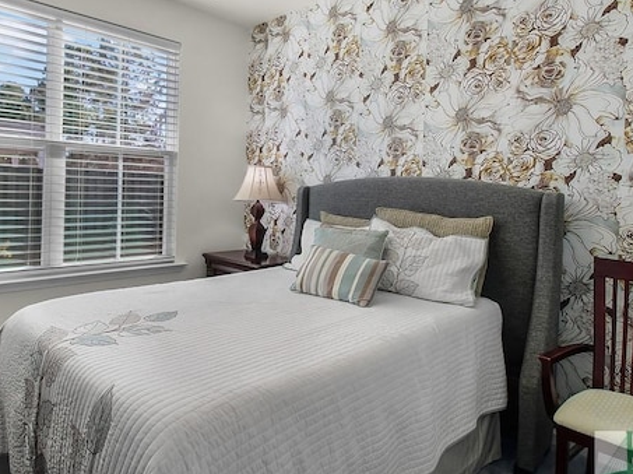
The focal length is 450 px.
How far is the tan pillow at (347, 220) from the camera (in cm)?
285.2
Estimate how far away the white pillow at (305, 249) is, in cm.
289.0
